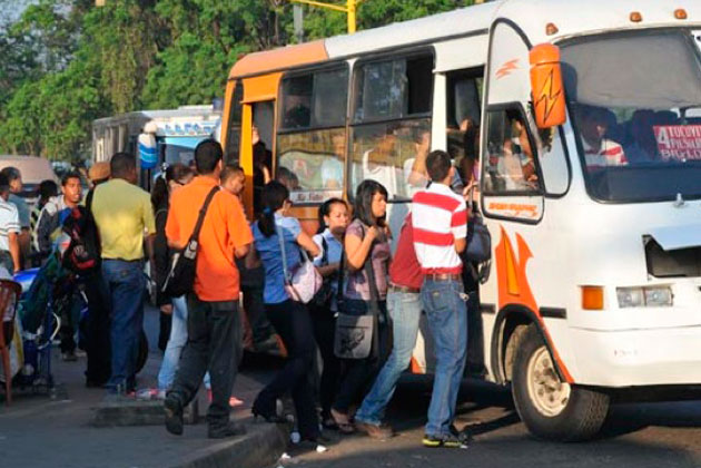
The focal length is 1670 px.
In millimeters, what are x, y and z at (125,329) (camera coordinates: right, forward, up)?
(-1704, 12656, -720)

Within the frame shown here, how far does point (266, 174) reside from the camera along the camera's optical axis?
15430 millimetres

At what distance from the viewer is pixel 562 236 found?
10.4 metres

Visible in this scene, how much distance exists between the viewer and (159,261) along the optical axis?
12.2 m

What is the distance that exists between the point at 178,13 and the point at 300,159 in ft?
139

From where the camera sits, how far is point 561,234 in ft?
34.2

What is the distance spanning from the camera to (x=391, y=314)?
11.3 m

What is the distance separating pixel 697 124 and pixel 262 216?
288cm

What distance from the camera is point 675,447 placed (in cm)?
1086

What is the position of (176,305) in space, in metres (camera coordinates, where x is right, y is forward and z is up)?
(-1.24, 11.91, -0.51)

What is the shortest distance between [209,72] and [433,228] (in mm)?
44578

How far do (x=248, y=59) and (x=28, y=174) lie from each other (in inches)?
718

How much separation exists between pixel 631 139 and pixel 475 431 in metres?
2.53

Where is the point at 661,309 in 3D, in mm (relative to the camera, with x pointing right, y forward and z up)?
(1862, 10016, -450)

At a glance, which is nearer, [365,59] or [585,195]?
[585,195]

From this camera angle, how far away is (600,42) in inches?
430

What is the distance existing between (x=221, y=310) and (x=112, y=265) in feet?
8.73

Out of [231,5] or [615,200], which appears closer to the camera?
[615,200]

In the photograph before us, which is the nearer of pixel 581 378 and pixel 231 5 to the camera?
pixel 581 378

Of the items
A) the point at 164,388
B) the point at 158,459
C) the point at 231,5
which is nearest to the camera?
the point at 158,459

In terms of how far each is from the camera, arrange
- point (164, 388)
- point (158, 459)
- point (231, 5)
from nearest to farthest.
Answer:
1. point (158, 459)
2. point (164, 388)
3. point (231, 5)

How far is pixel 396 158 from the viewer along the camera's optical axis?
1302 centimetres

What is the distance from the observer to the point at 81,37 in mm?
75625
